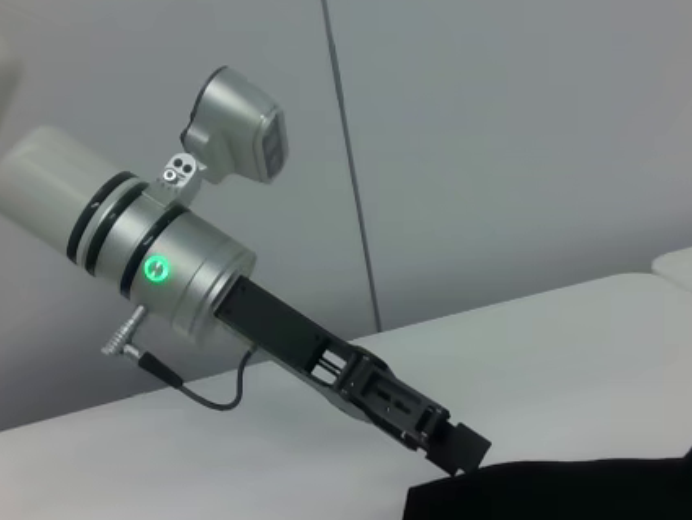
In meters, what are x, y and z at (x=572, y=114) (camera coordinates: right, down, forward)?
(0.190, -0.122, 0.836)

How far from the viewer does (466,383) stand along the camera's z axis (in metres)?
0.687

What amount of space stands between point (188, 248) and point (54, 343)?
1.194 ft

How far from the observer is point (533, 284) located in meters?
0.884

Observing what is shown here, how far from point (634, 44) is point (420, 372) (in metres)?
0.336

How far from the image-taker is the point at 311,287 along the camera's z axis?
84.7 centimetres

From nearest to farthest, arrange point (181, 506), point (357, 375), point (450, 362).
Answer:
point (357, 375) < point (181, 506) < point (450, 362)

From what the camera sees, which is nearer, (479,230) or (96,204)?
(96,204)

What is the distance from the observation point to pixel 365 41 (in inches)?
30.81

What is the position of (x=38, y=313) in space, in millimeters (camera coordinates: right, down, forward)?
(-254, 44, 813)

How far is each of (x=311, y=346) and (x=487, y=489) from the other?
5.11 inches

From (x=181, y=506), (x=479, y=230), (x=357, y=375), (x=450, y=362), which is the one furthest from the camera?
(x=479, y=230)

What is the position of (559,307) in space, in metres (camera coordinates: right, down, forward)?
(0.166, 0.037, 0.781)

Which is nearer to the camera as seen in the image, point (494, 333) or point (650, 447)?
point (650, 447)

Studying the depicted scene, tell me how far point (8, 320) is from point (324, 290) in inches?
10.37

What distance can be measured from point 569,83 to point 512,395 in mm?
298

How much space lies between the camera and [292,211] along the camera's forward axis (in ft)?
2.693

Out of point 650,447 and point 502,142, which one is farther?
point 502,142

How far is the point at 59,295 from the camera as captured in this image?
0.812 meters

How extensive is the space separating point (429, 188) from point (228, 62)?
0.199 meters

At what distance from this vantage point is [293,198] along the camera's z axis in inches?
32.18

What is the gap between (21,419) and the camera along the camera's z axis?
0.835m

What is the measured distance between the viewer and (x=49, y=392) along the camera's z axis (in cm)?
83.5
